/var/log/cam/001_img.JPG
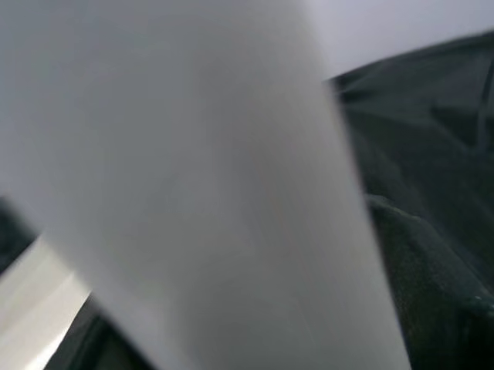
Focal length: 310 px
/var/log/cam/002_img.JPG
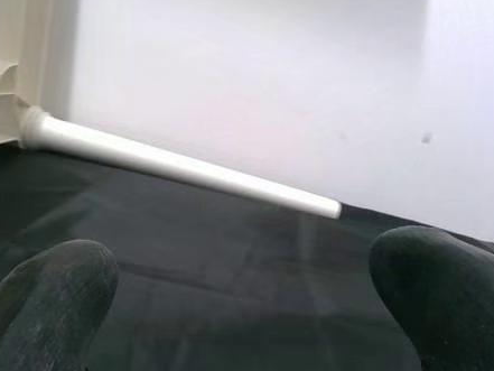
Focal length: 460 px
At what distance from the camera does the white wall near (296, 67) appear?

55.5 centimeters

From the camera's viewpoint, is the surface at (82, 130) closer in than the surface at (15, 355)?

No

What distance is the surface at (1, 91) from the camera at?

43.7 centimeters

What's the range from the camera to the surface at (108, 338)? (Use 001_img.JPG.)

6.3 centimeters

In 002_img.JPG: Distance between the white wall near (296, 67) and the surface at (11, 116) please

32.8 centimeters

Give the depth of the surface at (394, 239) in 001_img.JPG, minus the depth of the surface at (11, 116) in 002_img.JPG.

-39.5 centimeters

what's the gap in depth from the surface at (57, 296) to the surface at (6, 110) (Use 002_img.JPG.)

37.9 centimeters

